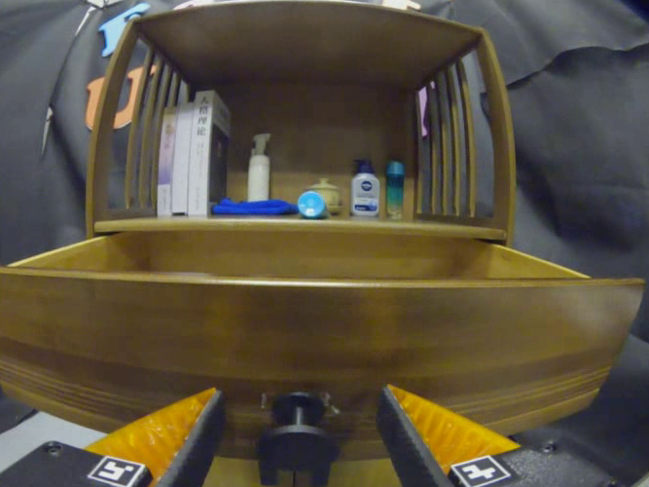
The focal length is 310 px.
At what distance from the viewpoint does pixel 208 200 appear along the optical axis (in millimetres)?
528

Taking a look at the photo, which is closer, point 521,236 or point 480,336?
point 480,336

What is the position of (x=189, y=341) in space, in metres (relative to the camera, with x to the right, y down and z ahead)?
(-0.063, 0.051, 0.130)

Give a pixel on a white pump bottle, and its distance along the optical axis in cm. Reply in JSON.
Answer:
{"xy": [259, 168], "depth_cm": 63.0}

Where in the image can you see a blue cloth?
[254,206]

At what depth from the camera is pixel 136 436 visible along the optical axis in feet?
0.247

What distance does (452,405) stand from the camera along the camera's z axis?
148 millimetres

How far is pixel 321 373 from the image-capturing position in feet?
0.449

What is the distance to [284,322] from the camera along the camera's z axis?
5.19 inches

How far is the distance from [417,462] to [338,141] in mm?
692

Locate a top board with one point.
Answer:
(308, 38)

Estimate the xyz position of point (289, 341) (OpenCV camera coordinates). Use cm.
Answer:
(-1.5, 5.0, 13.3)

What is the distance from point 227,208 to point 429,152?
17.56 inches

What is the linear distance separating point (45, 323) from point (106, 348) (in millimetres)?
51

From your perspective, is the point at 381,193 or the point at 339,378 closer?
the point at 339,378

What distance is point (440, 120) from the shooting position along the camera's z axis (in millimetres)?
549

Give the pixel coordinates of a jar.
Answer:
(325, 195)

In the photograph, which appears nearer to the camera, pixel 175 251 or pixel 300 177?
pixel 175 251

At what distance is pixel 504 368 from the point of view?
14.7 cm

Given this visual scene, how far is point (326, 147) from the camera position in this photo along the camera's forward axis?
2.212ft

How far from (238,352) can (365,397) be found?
7.0cm

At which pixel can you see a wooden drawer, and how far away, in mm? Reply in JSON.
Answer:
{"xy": [298, 334], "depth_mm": 133}
